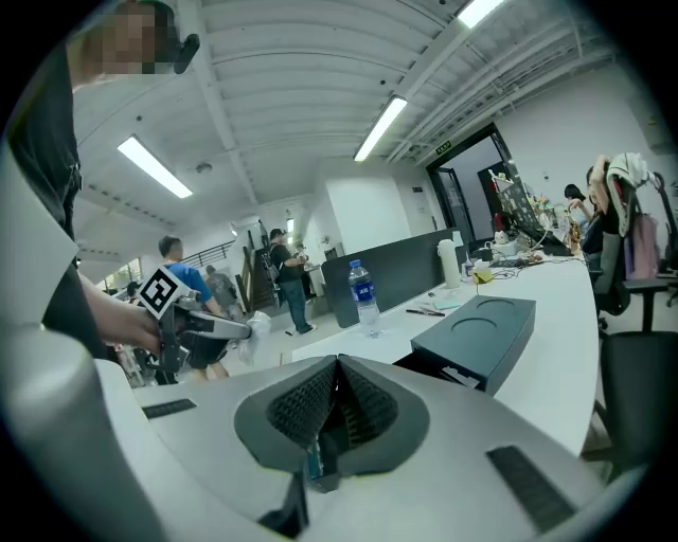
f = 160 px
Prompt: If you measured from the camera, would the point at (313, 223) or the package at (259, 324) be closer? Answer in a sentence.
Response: Of the point at (313, 223) and the package at (259, 324), the shallower in depth is the package at (259, 324).

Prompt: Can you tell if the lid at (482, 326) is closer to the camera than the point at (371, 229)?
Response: Yep

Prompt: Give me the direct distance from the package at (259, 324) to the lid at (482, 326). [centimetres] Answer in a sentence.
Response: The Euclidean distance from the package at (259, 324) to the lid at (482, 326) measures 39.2 cm.

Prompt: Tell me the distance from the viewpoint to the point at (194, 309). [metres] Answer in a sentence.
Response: In camera coordinates, the point at (194, 309) has a depth of 0.197 m.

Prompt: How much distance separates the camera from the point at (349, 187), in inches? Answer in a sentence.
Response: From the viewpoint of this photo, the point at (349, 187) is 103.2 in away.

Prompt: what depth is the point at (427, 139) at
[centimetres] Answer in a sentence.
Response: The point at (427, 139) lies at roughly 237.6 cm from the camera.

